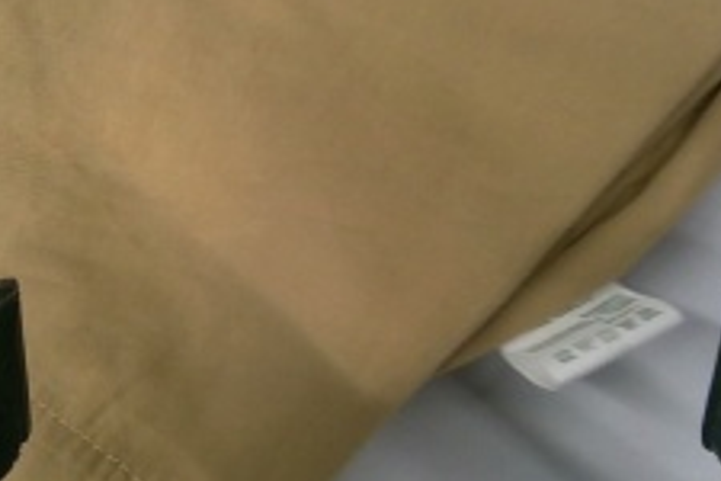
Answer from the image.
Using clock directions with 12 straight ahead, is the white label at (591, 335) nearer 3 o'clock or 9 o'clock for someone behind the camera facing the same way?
3 o'clock
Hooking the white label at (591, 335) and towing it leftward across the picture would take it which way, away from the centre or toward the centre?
toward the centre
